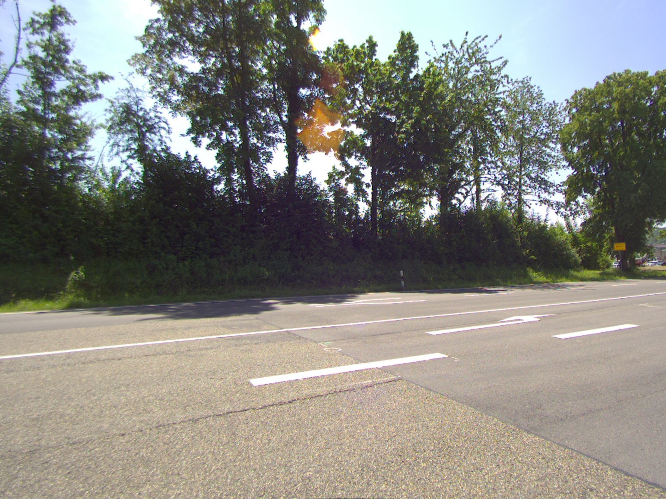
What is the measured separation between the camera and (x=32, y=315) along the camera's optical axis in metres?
9.73

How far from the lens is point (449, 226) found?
93.7ft

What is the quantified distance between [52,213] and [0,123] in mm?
3731

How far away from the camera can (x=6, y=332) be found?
7404 millimetres

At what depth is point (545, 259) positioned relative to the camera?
3374cm

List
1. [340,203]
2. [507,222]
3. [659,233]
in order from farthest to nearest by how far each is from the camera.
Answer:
[659,233]
[507,222]
[340,203]

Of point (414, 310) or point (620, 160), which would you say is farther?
point (620, 160)

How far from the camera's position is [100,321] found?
28.1 ft

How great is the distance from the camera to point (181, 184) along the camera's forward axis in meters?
19.1

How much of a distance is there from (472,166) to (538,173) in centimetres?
733

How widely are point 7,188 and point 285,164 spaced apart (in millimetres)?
11928

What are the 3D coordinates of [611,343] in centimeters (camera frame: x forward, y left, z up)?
(695, -488, -159)

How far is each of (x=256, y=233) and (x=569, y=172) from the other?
3141 cm

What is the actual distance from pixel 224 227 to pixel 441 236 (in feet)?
47.8

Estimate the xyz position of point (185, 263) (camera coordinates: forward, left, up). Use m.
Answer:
(17.76, 6.26, -0.60)

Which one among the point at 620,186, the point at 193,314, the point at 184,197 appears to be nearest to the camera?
the point at 193,314

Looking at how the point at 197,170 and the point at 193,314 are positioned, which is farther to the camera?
the point at 197,170

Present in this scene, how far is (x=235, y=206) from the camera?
21.0m

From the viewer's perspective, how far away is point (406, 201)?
29.4m

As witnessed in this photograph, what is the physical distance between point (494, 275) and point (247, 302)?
65.4ft

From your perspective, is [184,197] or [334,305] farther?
[184,197]

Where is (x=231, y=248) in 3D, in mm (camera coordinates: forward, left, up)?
(19343, 4700, 17)

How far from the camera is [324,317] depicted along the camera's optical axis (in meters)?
9.04
